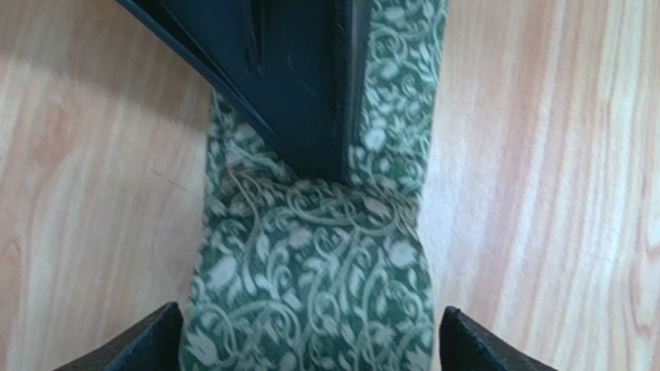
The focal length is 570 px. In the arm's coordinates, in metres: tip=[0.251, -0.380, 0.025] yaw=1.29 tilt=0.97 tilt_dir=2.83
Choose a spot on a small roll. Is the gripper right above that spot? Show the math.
Small roll: pixel (310, 312)
Where the gripper would land: (309, 321)
Error right in the image ≈ -0.001 m
Error up in the image ≈ 0.003 m
Image right, in the arm's axes = (cos(yaw), sin(yaw)) = (cos(1.29), sin(1.29)) = (0.277, 0.961)
Image up, in the arm's axes = (-sin(yaw), cos(yaw)) = (-0.961, 0.277)
Move = error right · image right + error up · image up = -0.001 · (0.277, 0.961) + 0.003 · (-0.961, 0.277) = (-0.003, 0.000) m
Target = tip + move = (0.251, -0.380) + (-0.003, 0.000) = (0.248, -0.380) m
Distance to move = √((-0.003)² + 0.000²) = 0.003 m
Lined up (within 0.02 m)? 0.003 < 0.02, so yes
